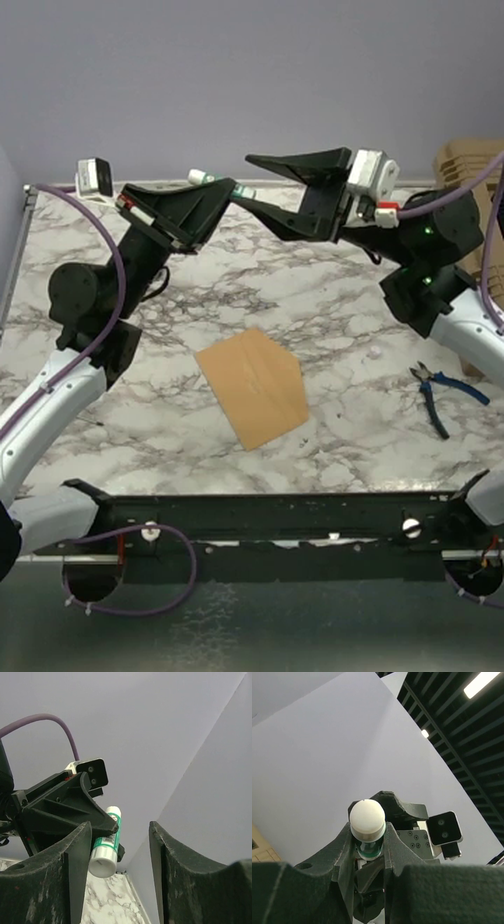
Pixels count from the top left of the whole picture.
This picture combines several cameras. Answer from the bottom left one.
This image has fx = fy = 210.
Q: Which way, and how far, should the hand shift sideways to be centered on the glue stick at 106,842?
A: 1.0 centimetres to the left, more or less.
